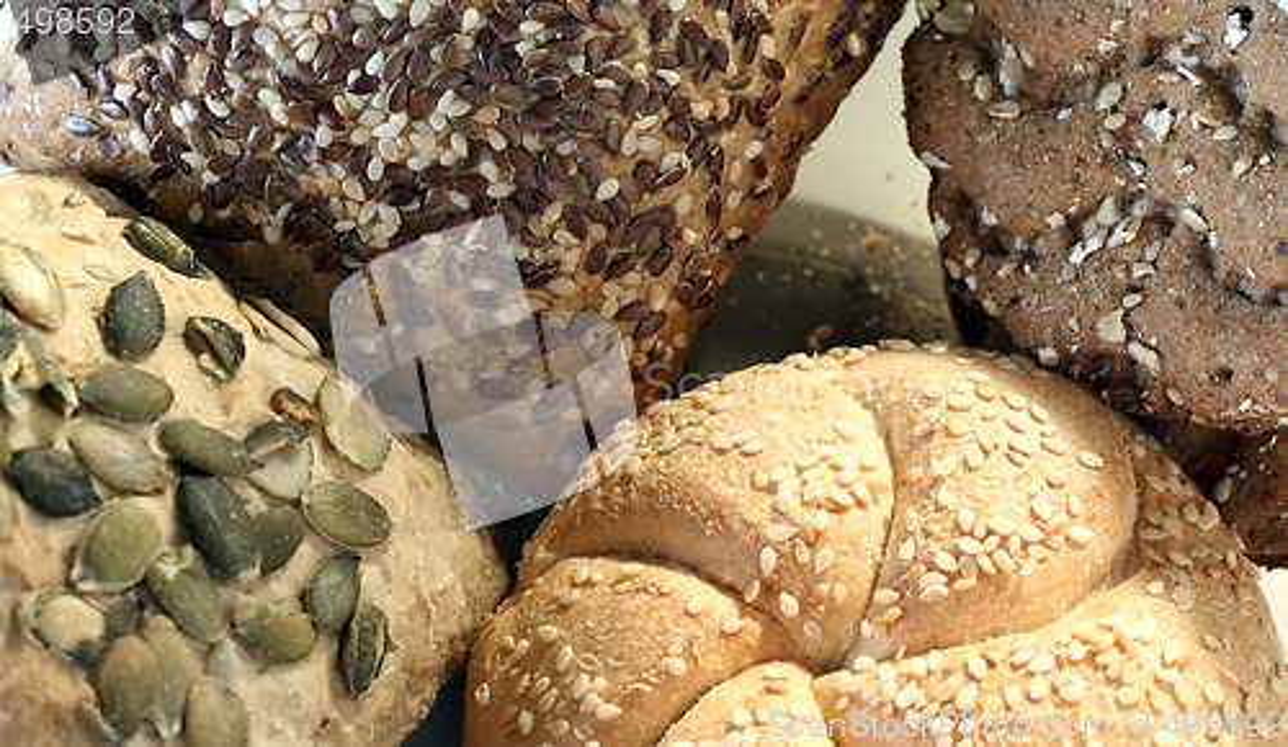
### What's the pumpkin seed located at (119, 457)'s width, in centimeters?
0.6

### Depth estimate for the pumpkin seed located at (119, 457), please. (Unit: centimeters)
23.9

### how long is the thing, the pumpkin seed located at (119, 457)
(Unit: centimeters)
1.2

